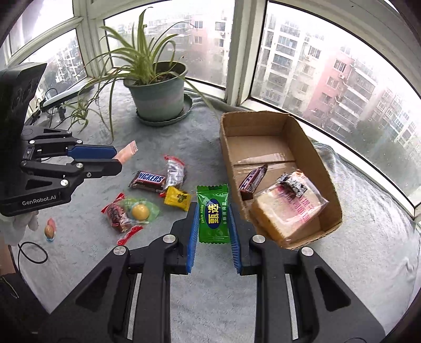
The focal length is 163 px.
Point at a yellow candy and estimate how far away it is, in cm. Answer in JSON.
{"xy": [177, 198], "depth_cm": 24.3}
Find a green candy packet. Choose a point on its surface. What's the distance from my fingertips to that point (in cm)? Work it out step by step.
Where the fingertips would meet: at (212, 211), depth ≈ 12.9 cm
Green candy packet: at (213, 215), depth ≈ 12.0 cm
Ahead = object depth - fingertip depth = 12.0 - 12.9 = -0.9 cm
Right of the fingertips ≈ 0.0 cm
Down from the fingertips ≈ 0.0 cm
Straight-line distance = √(ahead² + right² + down²) = √((-0.9)² + 0.0² + 0.0²) = 0.9 cm
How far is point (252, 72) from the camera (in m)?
0.353
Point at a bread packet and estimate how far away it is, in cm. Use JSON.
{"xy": [286, 208], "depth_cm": 21.9}
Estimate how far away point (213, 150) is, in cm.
33.3
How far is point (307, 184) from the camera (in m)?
0.238
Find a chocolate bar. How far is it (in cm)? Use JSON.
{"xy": [252, 179], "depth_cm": 25.4}
